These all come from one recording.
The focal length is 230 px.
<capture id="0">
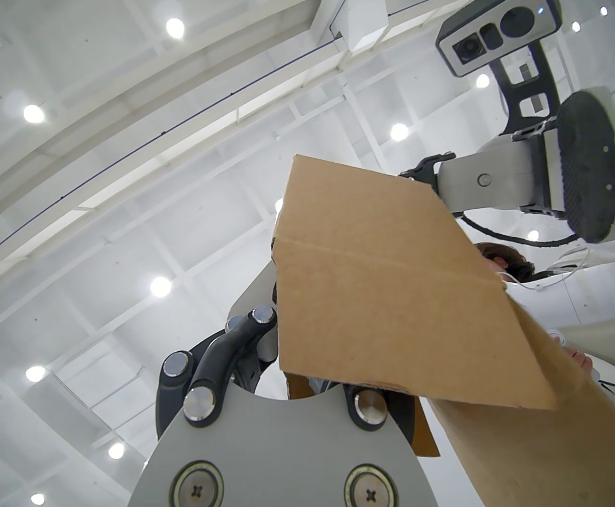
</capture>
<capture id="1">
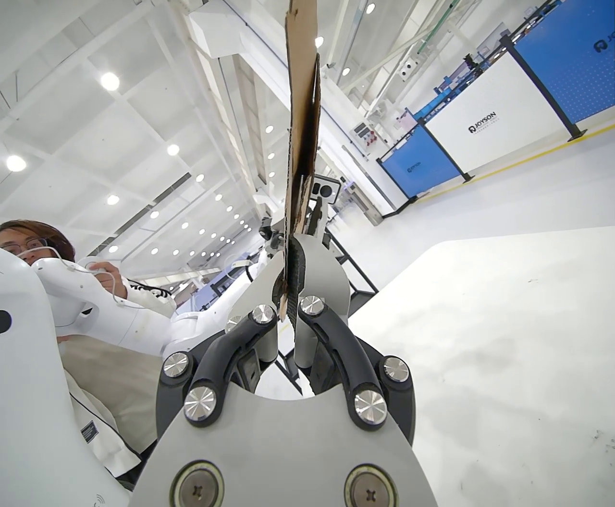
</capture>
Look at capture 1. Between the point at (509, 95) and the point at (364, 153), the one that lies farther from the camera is the point at (364, 153).
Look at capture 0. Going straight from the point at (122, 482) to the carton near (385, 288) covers 6.40m.
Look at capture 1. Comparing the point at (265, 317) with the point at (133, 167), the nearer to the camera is the point at (265, 317).
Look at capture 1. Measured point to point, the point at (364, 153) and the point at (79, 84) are 3.94m apart.
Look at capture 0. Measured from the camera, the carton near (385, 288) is 0.07m away.
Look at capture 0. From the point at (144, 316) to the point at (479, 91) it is 6.73m.
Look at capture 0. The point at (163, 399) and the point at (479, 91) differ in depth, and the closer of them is the point at (163, 399).
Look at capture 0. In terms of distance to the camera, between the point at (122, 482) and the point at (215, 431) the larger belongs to the point at (122, 482).
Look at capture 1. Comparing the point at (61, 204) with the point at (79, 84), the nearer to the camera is the point at (79, 84).
